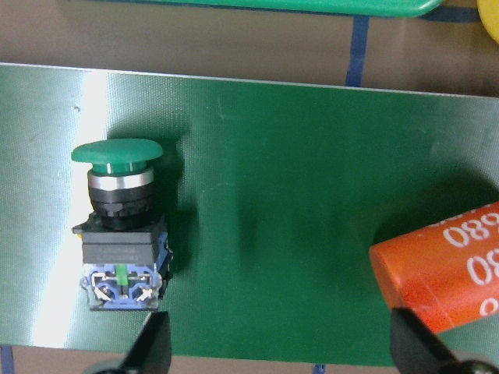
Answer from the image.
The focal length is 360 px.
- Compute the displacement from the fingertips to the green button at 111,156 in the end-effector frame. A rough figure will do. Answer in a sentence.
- The end effector reaches the green button at 111,156 with its fingertips after moving 3 in left, 3 in up and 0 in forward.
